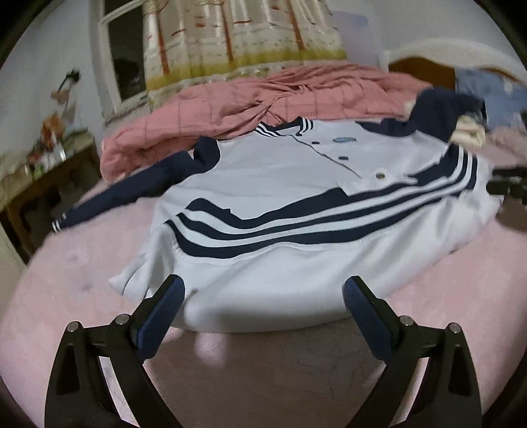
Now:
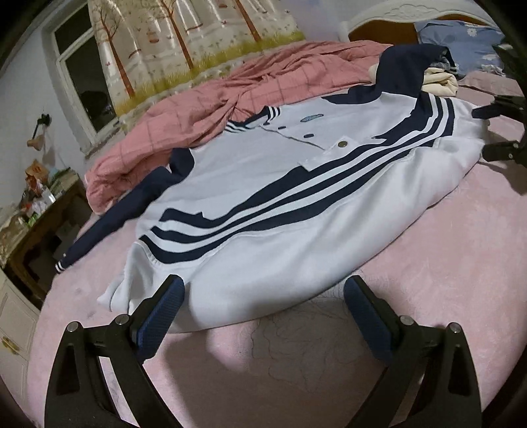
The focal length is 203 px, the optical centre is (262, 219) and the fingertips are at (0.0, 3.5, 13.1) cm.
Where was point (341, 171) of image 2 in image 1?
[380, 203]
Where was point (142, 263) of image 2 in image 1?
[166, 250]
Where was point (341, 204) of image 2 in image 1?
[381, 235]
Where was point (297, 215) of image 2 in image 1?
[338, 236]
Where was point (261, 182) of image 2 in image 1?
[296, 194]
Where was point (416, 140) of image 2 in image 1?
[444, 187]
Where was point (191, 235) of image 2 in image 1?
[221, 231]
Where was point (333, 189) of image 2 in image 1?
[373, 218]
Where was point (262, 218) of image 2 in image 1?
[303, 232]
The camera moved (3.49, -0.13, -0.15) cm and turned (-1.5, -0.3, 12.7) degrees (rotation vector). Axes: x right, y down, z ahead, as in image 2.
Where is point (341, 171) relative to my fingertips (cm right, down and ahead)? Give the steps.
Match in image 1: (380, 203)
Lens distortion: too large to triangulate
Estimated depth: about 17.6 cm
Right of the camera: about 7.4 cm
Down from the camera: about -4.5 cm
From the fingertips = (right, down, depth) - fingertips = (7.4, -4.5, 17.6) - (0.0, 3.5, 13.1) = (7.4, -8.0, 4.5) cm
Between the fingers? no
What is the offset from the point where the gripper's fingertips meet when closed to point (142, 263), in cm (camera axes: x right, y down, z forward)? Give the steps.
Match in image 1: (166, 250)
Lens distortion: too large to triangulate
Estimated depth: about 14.9 cm
Right of the camera: about -10.3 cm
Down from the camera: about 3.8 cm
From the fingertips = (right, down, depth) - fingertips = (-10.3, 3.8, 14.9) - (0.0, 3.5, 13.1) = (-10.3, 0.3, 1.8) cm
Between the fingers? no
